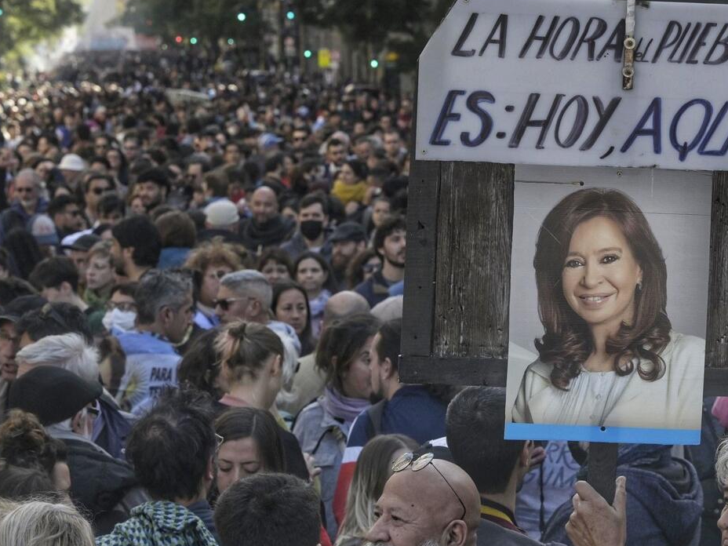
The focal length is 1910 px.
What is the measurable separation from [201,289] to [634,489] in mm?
5596

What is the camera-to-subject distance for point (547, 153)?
423cm

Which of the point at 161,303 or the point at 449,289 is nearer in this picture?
the point at 449,289

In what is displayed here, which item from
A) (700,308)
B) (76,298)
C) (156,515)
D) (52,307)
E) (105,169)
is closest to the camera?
(700,308)

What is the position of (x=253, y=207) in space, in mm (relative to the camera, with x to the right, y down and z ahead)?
(-824, -491, 14465)

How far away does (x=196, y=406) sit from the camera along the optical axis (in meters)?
6.16

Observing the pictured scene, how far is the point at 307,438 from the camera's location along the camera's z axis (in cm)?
778

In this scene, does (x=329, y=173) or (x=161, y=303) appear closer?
(x=161, y=303)

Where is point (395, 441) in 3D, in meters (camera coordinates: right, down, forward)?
(0.10, 0.52, 5.92)

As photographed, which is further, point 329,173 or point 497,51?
point 329,173

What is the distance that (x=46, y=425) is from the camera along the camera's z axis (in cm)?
691

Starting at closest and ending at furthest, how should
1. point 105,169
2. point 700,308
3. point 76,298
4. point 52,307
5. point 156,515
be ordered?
point 700,308
point 156,515
point 52,307
point 76,298
point 105,169

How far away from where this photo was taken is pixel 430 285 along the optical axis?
431 cm

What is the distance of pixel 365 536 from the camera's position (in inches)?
203

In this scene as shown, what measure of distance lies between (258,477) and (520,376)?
0.87 metres

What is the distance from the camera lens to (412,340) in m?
4.32

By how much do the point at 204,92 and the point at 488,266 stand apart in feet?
186

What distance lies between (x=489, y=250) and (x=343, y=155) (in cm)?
1811

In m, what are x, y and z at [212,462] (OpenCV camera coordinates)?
(-0.48, 0.60, 6.07)

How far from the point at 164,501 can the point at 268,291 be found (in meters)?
3.84

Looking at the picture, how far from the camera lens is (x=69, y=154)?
21.5 metres

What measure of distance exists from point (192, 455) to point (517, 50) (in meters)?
1.99

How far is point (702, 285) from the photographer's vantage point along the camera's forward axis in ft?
13.9
